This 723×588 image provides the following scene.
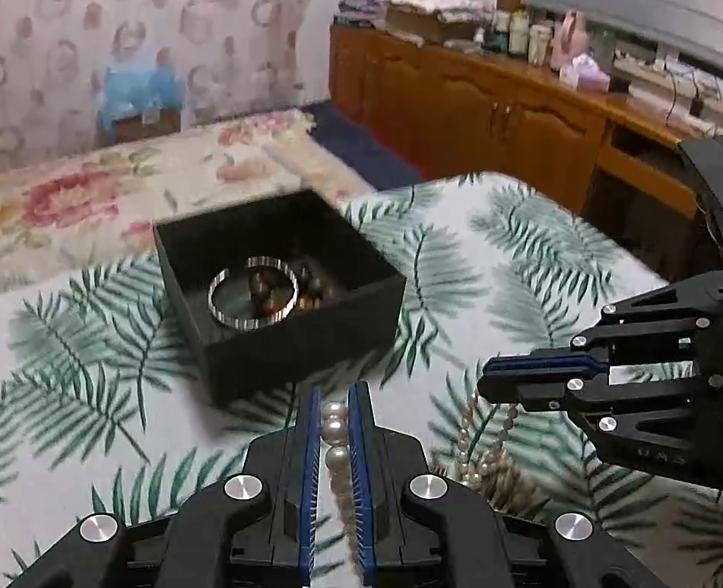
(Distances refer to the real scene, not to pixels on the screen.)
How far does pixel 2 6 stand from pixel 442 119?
1873 millimetres

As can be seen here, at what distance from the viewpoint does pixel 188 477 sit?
222 mm

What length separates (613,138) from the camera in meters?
1.18

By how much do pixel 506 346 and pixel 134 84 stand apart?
198.5cm

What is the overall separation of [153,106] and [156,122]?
85 millimetres

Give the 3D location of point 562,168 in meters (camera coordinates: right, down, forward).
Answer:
(0.641, -0.389, 1.344)

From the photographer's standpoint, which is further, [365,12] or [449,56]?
[365,12]

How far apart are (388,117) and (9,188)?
1.55 metres

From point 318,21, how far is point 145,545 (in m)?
2.42

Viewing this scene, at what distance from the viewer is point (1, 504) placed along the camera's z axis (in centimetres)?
18.2

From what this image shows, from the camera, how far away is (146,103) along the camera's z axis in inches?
67.15

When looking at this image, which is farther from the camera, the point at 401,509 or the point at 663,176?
the point at 663,176

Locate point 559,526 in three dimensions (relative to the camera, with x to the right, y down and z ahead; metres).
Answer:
(0.034, 0.040, 0.068)

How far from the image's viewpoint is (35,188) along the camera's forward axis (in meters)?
1.01

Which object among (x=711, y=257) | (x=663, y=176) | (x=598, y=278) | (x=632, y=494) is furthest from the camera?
(x=663, y=176)

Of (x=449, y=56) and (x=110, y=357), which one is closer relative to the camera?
(x=110, y=357)

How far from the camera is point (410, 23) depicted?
1.68 metres

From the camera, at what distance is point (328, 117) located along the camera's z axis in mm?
1458

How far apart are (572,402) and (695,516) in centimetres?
15.6

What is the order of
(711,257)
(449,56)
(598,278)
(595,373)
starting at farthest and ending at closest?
(449,56) → (711,257) → (598,278) → (595,373)

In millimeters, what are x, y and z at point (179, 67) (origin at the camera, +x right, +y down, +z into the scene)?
(-806, -1016, 1808)

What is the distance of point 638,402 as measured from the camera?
15.9 cm

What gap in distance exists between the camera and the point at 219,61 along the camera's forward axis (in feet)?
6.16
